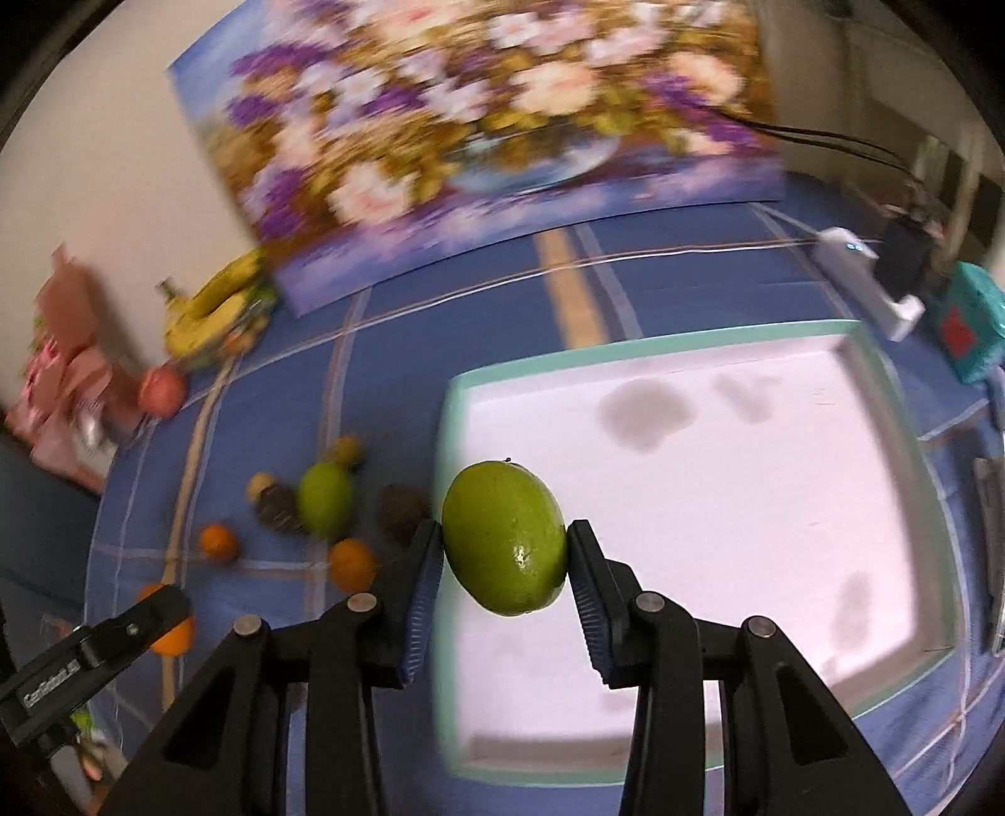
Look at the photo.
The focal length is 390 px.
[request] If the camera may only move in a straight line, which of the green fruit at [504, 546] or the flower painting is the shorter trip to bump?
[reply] The green fruit
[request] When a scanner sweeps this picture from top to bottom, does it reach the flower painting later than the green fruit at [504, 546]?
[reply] No
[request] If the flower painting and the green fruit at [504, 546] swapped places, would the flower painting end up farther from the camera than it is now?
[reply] No
